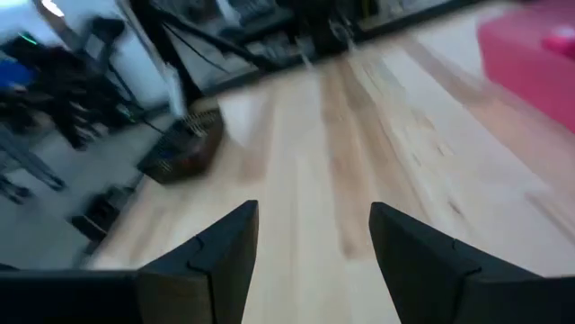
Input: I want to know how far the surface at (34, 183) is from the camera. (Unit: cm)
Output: around 297.6 centimeters
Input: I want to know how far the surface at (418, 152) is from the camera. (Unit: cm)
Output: around 32.6 centimeters
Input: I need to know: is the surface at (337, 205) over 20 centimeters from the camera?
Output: yes
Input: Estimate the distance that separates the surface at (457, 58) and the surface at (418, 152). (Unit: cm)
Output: around 24.9 centimeters
